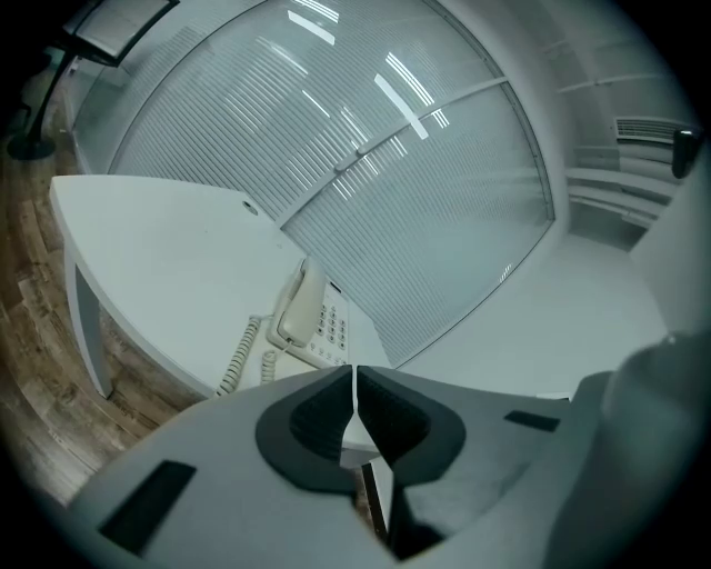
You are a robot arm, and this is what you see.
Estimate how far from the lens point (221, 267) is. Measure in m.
around 0.249m

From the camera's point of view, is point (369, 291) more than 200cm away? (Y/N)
N

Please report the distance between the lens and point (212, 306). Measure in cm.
around 18.7cm

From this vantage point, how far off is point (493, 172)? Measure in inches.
around 25.4in

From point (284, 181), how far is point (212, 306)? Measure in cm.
around 57.7cm

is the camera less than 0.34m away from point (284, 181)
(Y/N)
N

